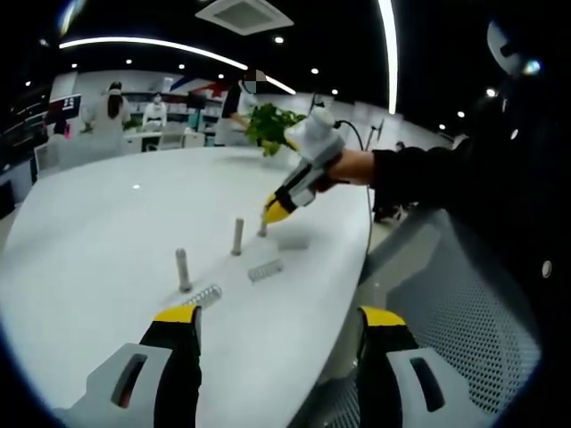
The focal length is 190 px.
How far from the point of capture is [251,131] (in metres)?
0.88

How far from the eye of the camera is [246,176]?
70.2 centimetres

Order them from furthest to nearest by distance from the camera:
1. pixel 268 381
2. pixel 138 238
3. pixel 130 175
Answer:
pixel 130 175 > pixel 138 238 > pixel 268 381

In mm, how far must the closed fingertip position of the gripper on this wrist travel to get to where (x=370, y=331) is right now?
56

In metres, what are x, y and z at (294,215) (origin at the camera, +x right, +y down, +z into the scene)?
(0.028, -0.014, 0.474)

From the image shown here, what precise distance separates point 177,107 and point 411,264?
5.20 m

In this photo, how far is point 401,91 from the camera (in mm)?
2719

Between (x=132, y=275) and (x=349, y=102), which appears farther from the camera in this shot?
(x=349, y=102)

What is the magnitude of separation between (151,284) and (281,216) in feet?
0.72

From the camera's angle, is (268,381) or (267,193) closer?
(268,381)

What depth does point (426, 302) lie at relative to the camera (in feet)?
0.50

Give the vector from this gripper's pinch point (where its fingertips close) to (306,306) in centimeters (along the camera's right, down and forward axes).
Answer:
(2.6, 5.1, 10.8)

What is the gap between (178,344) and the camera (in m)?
0.06

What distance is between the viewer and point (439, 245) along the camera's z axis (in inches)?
7.75

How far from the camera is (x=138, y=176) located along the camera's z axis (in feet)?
1.61

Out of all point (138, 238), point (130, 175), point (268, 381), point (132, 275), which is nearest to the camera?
point (268, 381)

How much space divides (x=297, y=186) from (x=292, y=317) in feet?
0.62

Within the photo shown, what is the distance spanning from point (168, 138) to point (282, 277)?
123.85 inches

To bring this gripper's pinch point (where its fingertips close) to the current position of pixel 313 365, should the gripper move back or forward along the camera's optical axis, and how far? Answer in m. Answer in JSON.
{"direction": "forward", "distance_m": 0.034}

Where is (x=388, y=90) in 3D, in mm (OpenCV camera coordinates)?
(2313, -2883, 2945)

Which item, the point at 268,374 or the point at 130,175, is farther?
the point at 130,175

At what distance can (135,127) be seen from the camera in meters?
2.43

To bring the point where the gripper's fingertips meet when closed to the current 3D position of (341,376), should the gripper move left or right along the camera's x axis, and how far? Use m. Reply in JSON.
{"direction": "right", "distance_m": 0.057}

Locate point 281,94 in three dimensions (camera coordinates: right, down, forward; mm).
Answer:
(-63, -3548, 4466)

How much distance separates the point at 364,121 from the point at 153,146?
4539 mm

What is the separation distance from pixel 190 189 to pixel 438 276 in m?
0.57

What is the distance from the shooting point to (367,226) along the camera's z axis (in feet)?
1.70
